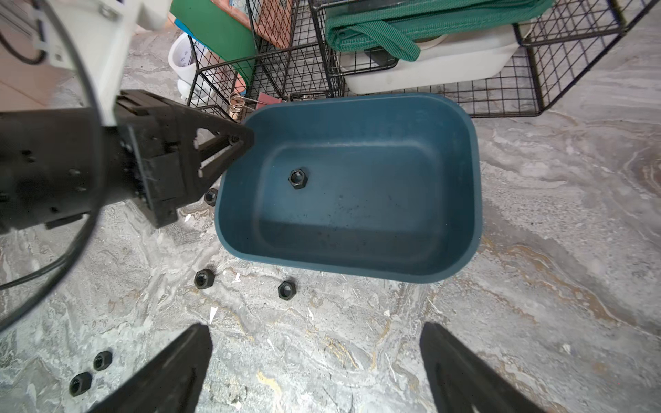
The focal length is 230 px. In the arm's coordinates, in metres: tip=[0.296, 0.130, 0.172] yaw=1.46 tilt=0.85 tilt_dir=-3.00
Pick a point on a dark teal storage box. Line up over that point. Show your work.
Dark teal storage box: pixel (384, 214)
Where the gripper would land: (362, 310)
Gap right in the picture ≈ 0.031 m
Gap up in the picture ≈ 0.096 m
Picture right, in the arm's axes = (cos(yaw), sin(yaw)) = (cos(1.46), sin(1.46)) = (0.111, 0.994)
Picture up, in the arm's axes = (-sin(yaw), cos(yaw)) = (-0.994, 0.111)
Move = gap right × picture right + gap up × picture up = 0.031 × (0.111, 0.994) + 0.096 × (-0.994, 0.111) = (-0.092, 0.041) m
Goal = tip + move = (0.296, 0.130) + (-0.092, 0.041) = (0.204, 0.171) m
Length of the move = √((-0.092)² + 0.041²) = 0.101 m
Lined up already (within 0.02 m)? 0.101 ≥ 0.02, so no
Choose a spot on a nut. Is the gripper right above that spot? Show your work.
Nut: pixel (205, 277)
Where the gripper would land: (362, 310)
Gap right in the picture ≈ -0.198 m
Gap up in the picture ≈ 0.032 m
Picture right, in the arm's axes = (cos(yaw), sin(yaw)) = (cos(1.46), sin(1.46)) = (0.111, 0.994)
Picture up, in the arm's axes = (-sin(yaw), cos(yaw)) = (-0.994, 0.111)
Move = gap right × picture right + gap up × picture up = -0.198 × (0.111, 0.994) + 0.032 × (-0.994, 0.111) = (-0.054, -0.193) m
Goal = tip + move = (0.296, 0.130) + (-0.054, -0.193) = (0.242, -0.063) m
Length of the move = √((-0.054)² + (-0.193)²) = 0.200 m
Lined up (within 0.02 m)? 0.200 ≥ 0.02, so no
